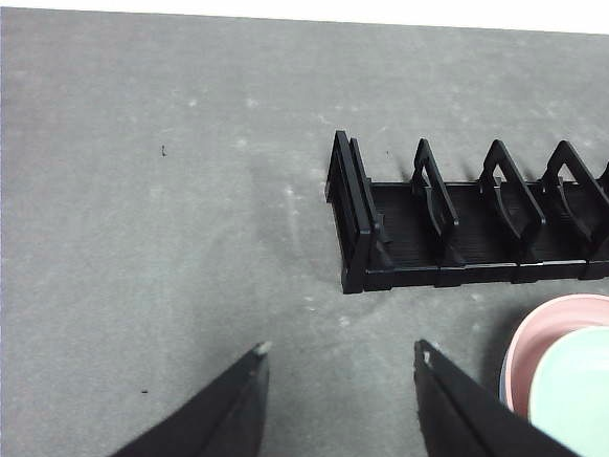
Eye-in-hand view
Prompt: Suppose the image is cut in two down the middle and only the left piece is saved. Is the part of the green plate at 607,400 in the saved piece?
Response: no

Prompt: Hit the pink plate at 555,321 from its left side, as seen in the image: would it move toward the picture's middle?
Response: no

